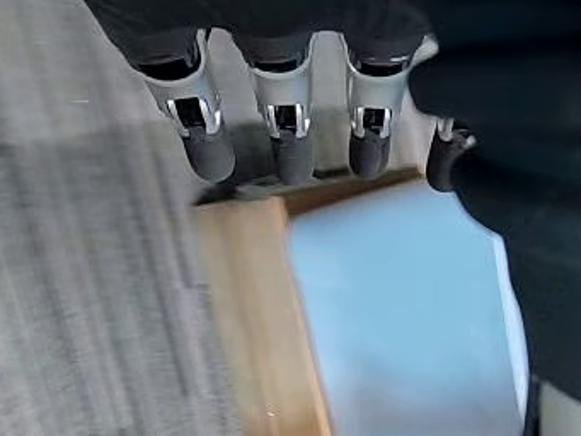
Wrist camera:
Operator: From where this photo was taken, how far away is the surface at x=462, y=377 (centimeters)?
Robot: The distance from the camera to the surface at x=462, y=377 is 41.3 centimeters.
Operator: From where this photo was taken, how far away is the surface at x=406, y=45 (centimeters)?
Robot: The distance from the camera to the surface at x=406, y=45 is 13.4 centimeters.
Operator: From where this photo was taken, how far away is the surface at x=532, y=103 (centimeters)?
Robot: The distance from the camera to the surface at x=532, y=103 is 5.5 centimeters.
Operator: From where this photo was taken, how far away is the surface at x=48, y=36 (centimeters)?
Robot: The distance from the camera to the surface at x=48, y=36 is 59.1 centimeters.
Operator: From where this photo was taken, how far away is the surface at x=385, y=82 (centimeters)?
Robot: The distance from the camera to the surface at x=385, y=82 is 15.3 centimeters.
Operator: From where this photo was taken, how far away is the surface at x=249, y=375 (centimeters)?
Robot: The distance from the camera to the surface at x=249, y=375 is 65.2 centimeters.
